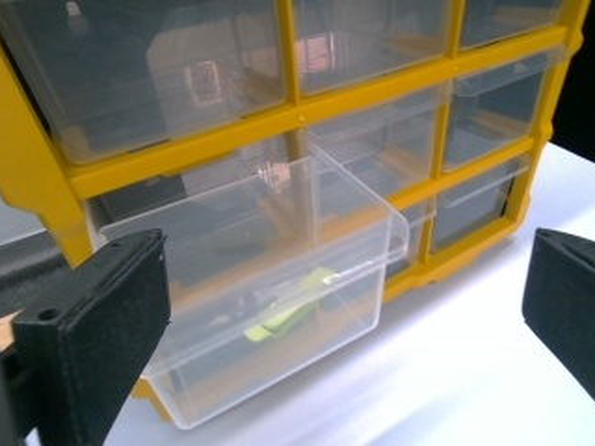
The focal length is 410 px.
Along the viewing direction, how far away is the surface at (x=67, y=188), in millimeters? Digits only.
176
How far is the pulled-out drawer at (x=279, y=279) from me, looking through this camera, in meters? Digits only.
0.148
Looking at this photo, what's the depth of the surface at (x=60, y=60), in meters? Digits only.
0.162
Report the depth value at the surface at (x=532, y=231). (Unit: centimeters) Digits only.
44.6
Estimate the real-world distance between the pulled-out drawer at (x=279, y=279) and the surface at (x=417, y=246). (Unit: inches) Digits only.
9.9
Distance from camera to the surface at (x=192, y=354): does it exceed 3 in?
yes
